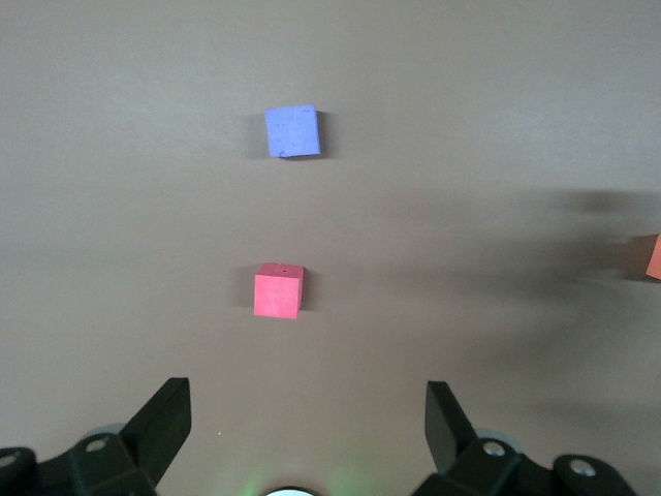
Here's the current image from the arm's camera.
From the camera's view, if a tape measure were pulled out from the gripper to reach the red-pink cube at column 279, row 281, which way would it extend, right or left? left
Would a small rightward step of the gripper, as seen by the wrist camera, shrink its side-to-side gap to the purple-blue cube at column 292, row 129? no
